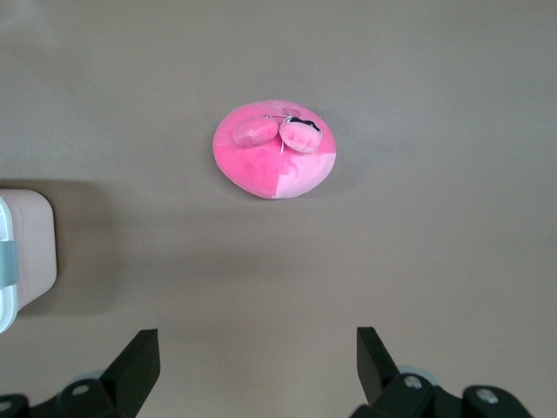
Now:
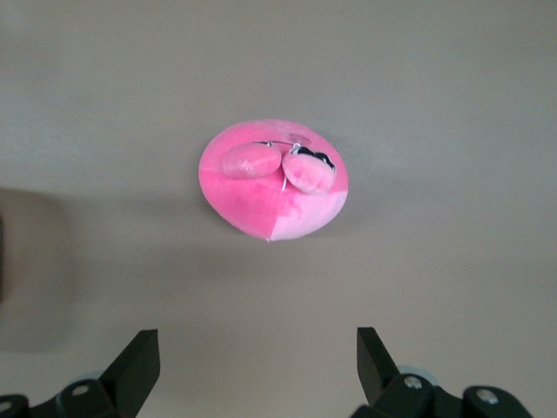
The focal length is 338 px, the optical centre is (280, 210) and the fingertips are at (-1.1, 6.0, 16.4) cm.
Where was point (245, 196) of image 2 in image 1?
[252, 161]
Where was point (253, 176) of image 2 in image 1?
[257, 142]
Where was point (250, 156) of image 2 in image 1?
[253, 125]
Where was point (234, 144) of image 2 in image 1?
[240, 120]
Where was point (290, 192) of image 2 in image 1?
[287, 154]
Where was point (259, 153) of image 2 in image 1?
[260, 123]
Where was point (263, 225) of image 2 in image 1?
[268, 183]
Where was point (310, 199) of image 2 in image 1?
[304, 159]
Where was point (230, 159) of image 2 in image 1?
[238, 130]
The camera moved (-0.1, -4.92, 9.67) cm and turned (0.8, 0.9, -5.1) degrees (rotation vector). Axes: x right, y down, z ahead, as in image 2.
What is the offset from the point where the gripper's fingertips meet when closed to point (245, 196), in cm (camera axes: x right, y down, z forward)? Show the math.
In image 1: (252, 161)
Lens distortion: small
Without the rotation = (252, 161) rotated by (-0.8, -0.9, 5.1) degrees = (251, 163)
Shift in y = 163 - 196 = -33 px
Pixels from centre = 163 - 210 = -47 px
Depth = (focal length · move down - pixels from centre · move ahead) / shift = (338 · (-4.92) - (-47) · 9.67) / (-33) = (-1662.96 - (-454.49)) / (-33) = -1208.47 / (-33) = 36.6 cm
Right of the camera = (x - centre x) · depth / focal length = (245 - 280) · 36.6 / 338 = -3.8 cm
Down from the camera = (y - centre y) · depth / focal length = (196 - 210) · 36.6 / 338 = -1.5 cm
Offset = (right, down, depth) - fingertips = (-3.8, -1.5, 36.6) - (-1.1, 6.0, 16.4) = (-2.7, -7.5, 20.2) cm
Between the fingers? no
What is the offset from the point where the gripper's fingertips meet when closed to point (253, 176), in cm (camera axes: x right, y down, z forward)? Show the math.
In image 1: (257, 142)
Lens distortion: small
Without the rotation = (257, 142) rotated by (-0.8, -0.9, 5.1) degrees = (258, 145)
Shift in y = 145 - 176 = -31 px
Pixels from centre = 145 - 210 = -65 px
Depth = (focal length · move down - pixels from centre · move ahead) / shift = (338 · (-4.92) - (-65) · 9.67) / (-31) = (-1662.96 - (-628.55)) / (-31) = -1034.41 / (-31) = 33.4 cm
Right of the camera = (x - centre x) · depth / focal length = (253 - 280) · 33.4 / 338 = -2.7 cm
Down from the camera = (y - centre y) · depth / focal length = (176 - 210) · 33.4 / 338 = -3.4 cm
Offset = (right, down, depth) - fingertips = (-2.7, -3.4, 33.4) - (-1.1, 6.0, 16.4) = (-1.6, -9.4, 17.0) cm
Between the fingers? no
